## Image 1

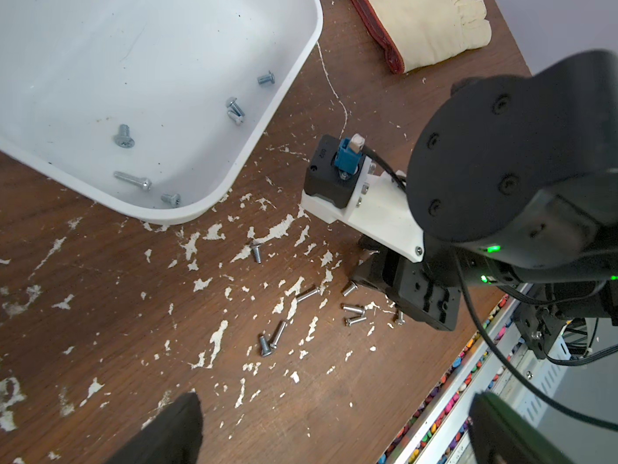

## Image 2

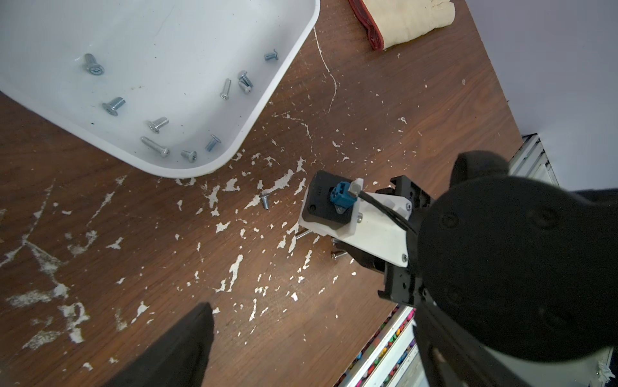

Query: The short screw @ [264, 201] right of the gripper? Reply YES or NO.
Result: NO.
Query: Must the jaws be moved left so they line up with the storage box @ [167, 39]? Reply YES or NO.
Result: YES.
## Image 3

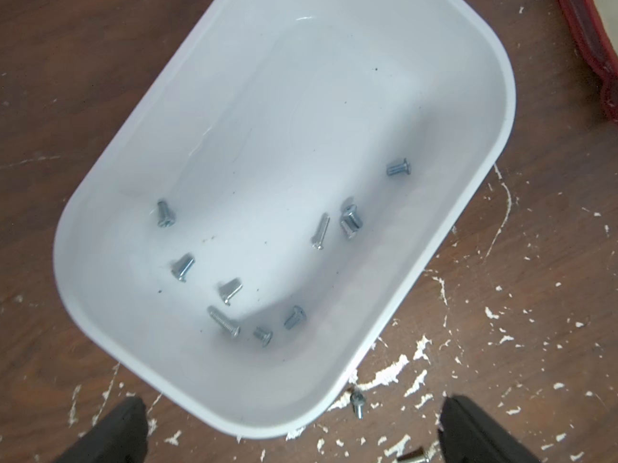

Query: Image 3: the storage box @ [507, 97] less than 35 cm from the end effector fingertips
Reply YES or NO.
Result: YES.
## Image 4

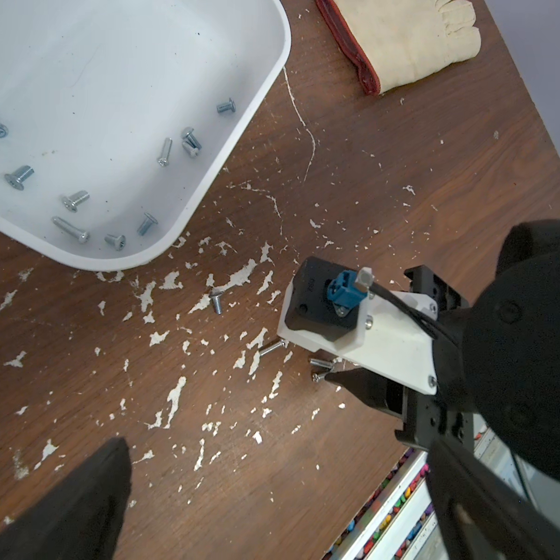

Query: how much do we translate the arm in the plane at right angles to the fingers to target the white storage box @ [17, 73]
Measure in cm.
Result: left by 18.0 and up by 10.7
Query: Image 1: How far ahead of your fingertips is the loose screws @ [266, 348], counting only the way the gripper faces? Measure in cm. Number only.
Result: 11.8
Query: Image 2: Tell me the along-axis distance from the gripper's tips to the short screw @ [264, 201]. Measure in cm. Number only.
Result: 14.6
